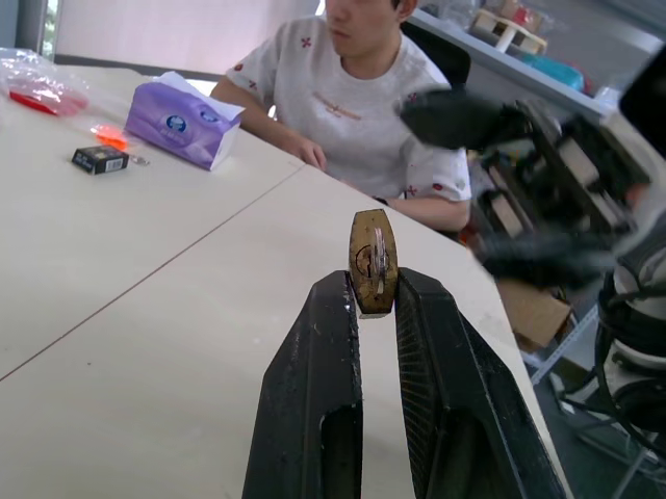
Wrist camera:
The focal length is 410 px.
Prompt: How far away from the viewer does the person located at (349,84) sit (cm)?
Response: 90.2cm

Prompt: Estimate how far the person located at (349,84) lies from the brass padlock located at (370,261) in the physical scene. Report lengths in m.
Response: 0.887m

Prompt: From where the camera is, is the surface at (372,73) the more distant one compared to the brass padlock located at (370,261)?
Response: yes

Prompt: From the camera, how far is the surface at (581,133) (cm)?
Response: 17.0cm

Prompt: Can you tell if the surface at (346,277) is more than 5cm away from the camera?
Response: yes

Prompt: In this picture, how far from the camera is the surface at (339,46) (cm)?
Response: 84.1cm

